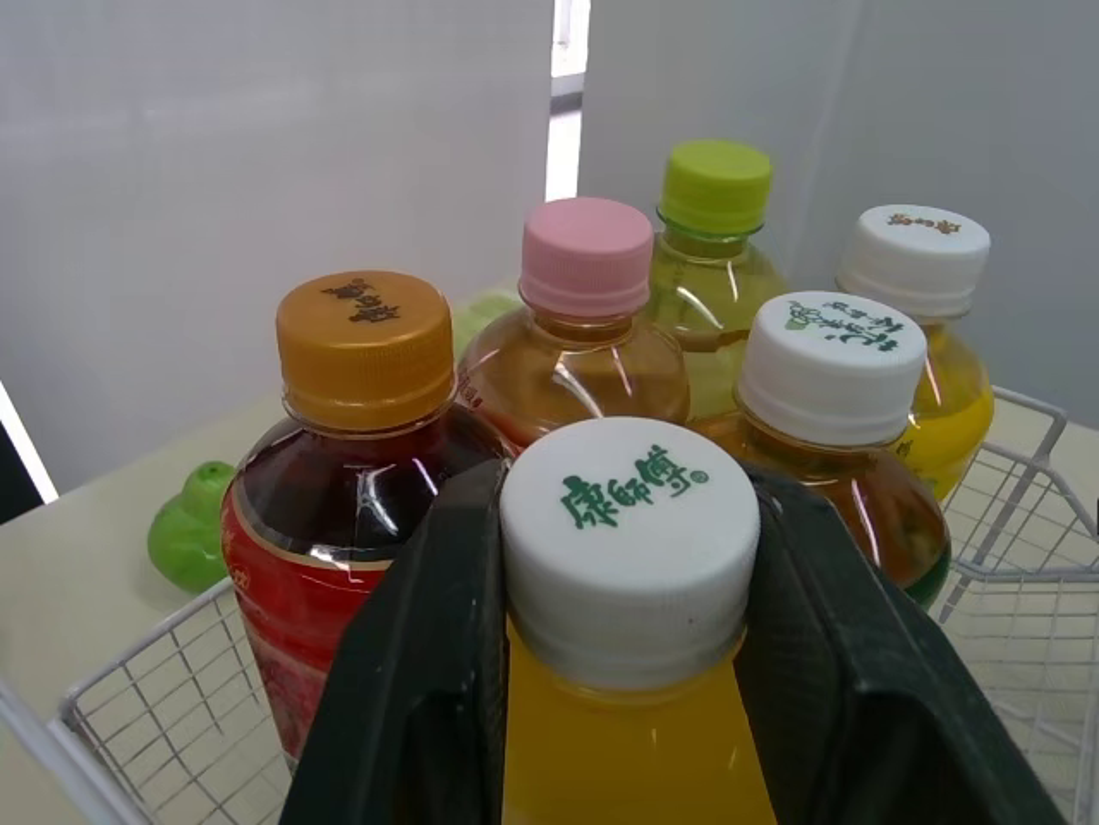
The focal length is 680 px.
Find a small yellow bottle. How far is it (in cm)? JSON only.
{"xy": [711, 275], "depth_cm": 20.7}
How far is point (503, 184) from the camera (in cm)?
90.2
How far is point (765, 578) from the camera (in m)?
0.08
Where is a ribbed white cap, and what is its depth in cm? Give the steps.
Pixel: (914, 258)
Edge pixels: (852, 237), (977, 279)
Span in pixels = sqrt((977 - 852)**2 + (279 - 237)**2) = 132 px
Actual span ~ 3.2 cm
Depth = focal length * actual span / span in pixels = 680 * 3.2 / 132 = 16.5 cm
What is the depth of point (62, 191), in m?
0.53
